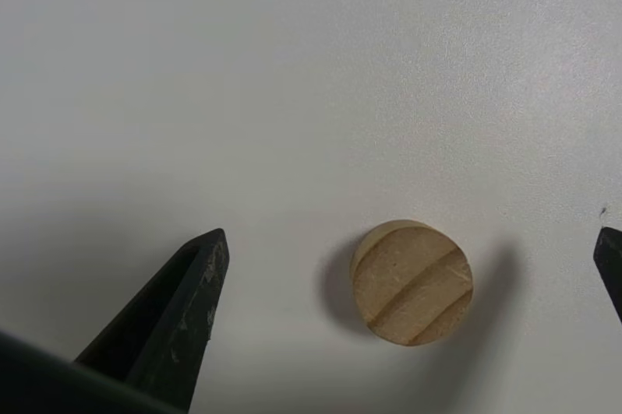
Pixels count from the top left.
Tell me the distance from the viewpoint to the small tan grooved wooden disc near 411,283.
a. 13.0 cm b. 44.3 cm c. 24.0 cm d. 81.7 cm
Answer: a. 13.0 cm
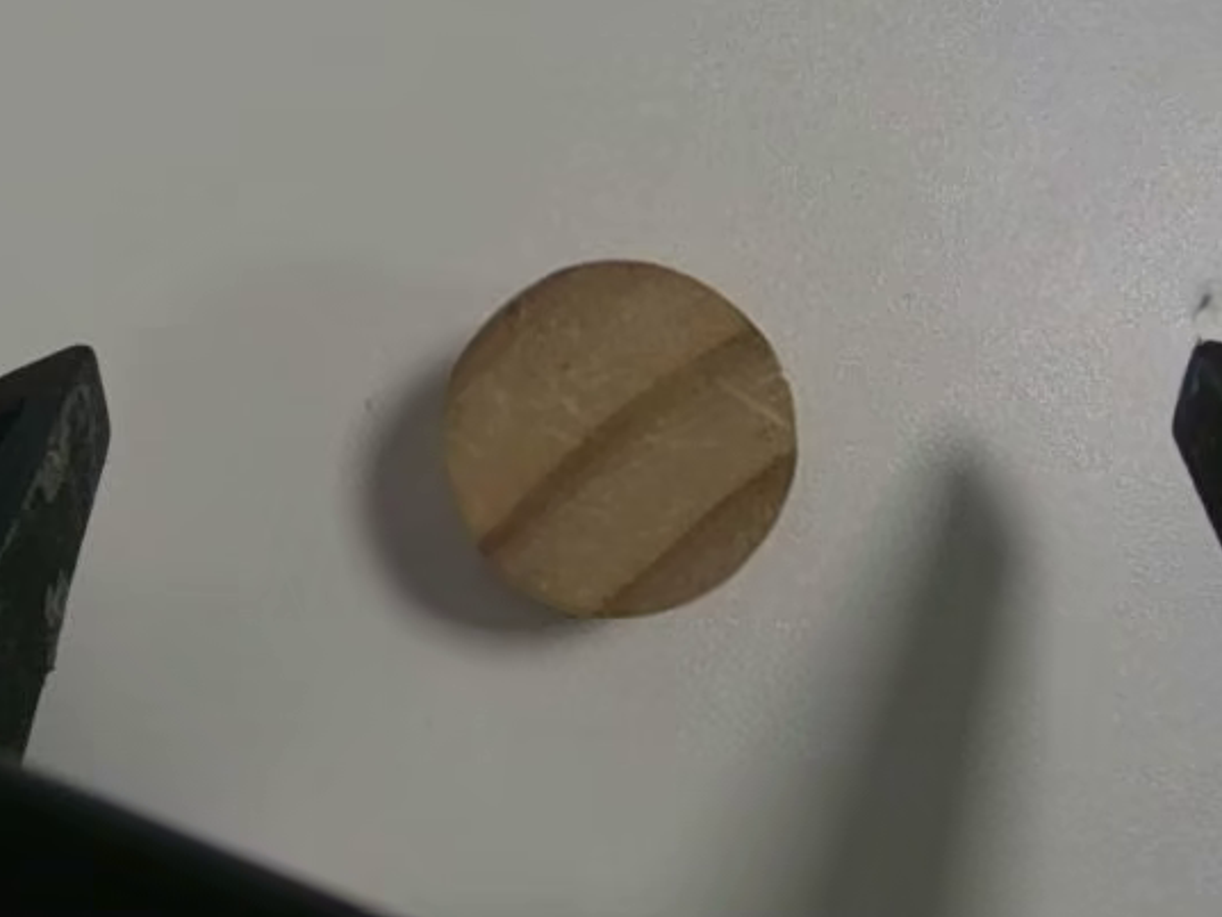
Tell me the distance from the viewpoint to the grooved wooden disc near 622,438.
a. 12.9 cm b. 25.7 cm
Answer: a. 12.9 cm
